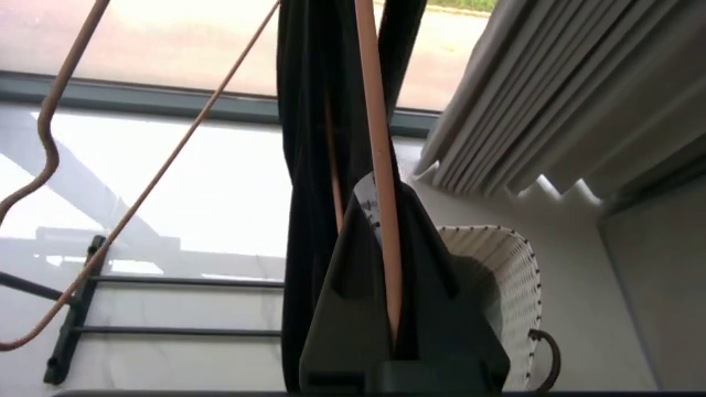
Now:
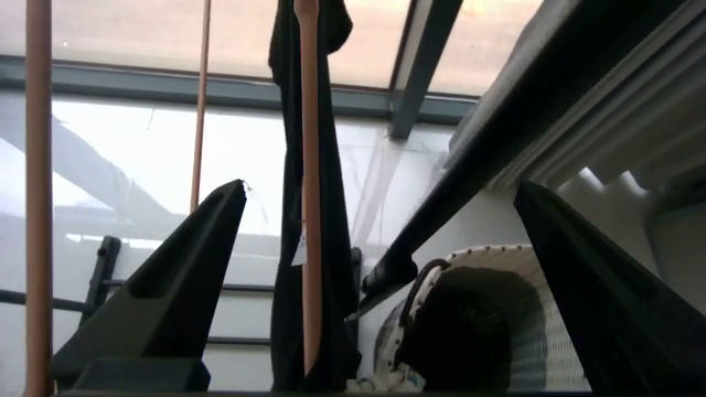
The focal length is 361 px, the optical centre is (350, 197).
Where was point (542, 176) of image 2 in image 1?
[502, 182]
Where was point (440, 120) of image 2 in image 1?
[409, 133]
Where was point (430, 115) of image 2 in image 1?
[400, 127]
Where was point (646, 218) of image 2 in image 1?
[598, 220]
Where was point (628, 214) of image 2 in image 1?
[581, 216]
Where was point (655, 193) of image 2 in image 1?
[608, 201]
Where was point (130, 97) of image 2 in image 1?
[123, 111]
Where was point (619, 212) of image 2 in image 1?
[573, 215]
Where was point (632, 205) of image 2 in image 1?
[588, 213]
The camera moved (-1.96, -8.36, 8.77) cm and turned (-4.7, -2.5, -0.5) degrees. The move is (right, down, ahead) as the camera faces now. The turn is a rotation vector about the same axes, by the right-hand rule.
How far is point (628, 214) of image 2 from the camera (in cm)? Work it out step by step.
Same point in image 1: (581, 216)
Lens distortion: small
With the camera's turn undone = (581, 216) rotated by (4.7, 2.5, 0.5) degrees = (604, 189)
Shift in y = 189 - 214 = -25 px
Pixels from centre = 189 - 197 = -8 px
Depth = (focal length · move down - pixels from centre · move ahead) / shift = (361 · (-8.36) - (-8) · 8.77) / (-25) = (-3017.96 - (-70.16)) / (-25) = -2947.8 / (-25) = 117.9 cm
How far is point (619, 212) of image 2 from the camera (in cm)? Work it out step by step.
Same point in image 1: (573, 215)
Lens distortion: small
With the camera's turn undone = (573, 215) rotated by (4.7, 2.5, 0.5) degrees = (595, 188)
Shift in x = 595 - 619 = -24 px
Pixels from centre = 595 - 350 = 245 px
Depth = (focal length · move right - pixels from centre · move ahead) / shift = (361 · (-1.96) - 245 · 8.77) / (-24) = (-707.56 - 2148.65) / (-24) = -2856.21 / (-24) = 119.0 cm
